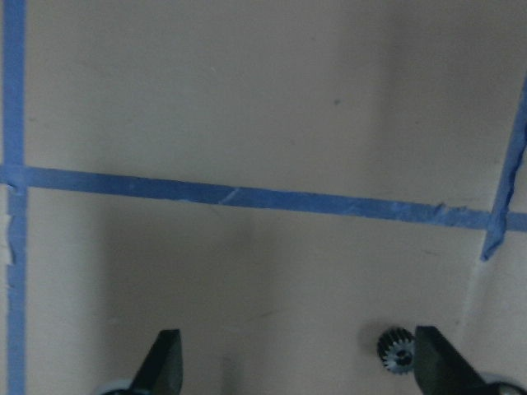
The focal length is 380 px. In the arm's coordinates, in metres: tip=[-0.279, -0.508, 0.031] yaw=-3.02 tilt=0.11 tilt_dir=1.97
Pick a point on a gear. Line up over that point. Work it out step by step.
Gear: at (397, 352)
Spot straight below the gripper: (287, 295)
Error right in the picture ~ 0.058 m
Error up in the picture ~ -0.032 m
Picture right, in the arm's axes = (cos(yaw), sin(yaw)) = (cos(-3.02), sin(-3.02)) = (-0.993, -0.121)
Picture up, in the arm's axes = (-sin(yaw), cos(yaw)) = (0.121, -0.993)
Move = error right * picture right + error up * picture up = 0.058 * (-0.993, -0.121) + (-0.032) * (0.121, -0.993) = (-0.061, 0.025) m
New position = tip + move = (-0.279, -0.508) + (-0.061, 0.025) = (-0.340, -0.483) m
Distance to move = sqrt((-0.061)**2 + 0.025**2) = 0.066 m
Lined up before moving (within 0.02 m)? 0.066 >= 0.02, so no
